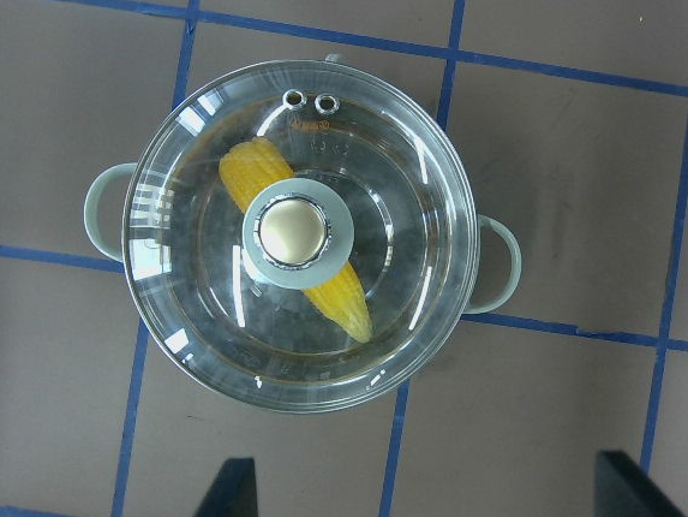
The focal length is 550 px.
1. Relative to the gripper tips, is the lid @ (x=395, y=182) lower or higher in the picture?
higher
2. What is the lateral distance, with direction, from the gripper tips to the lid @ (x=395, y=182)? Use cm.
left: 0.1
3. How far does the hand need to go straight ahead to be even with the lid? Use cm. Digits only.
27.4
